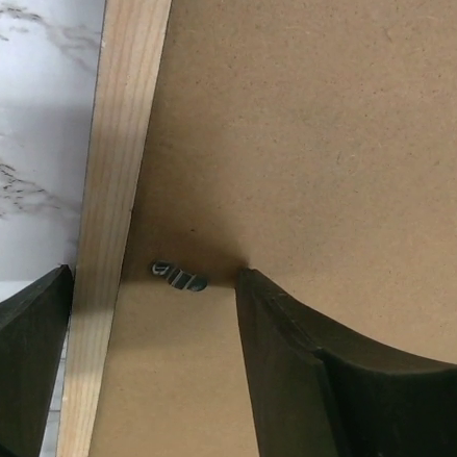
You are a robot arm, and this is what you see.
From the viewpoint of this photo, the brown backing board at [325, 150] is 13.6 centimeters away.
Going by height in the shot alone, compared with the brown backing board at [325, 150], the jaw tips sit lower.
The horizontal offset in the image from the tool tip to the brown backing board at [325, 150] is 5.7 centimeters to the right.
